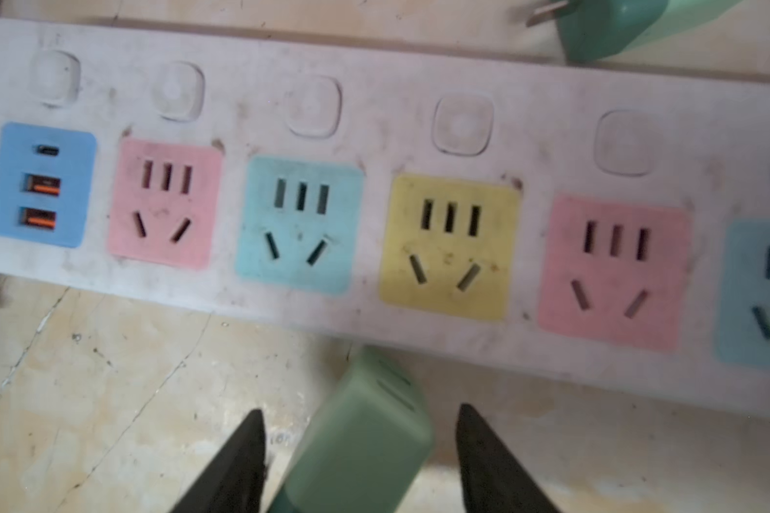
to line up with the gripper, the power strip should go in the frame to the left.
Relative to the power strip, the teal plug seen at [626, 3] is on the right in the image.
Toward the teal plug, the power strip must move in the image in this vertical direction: up.
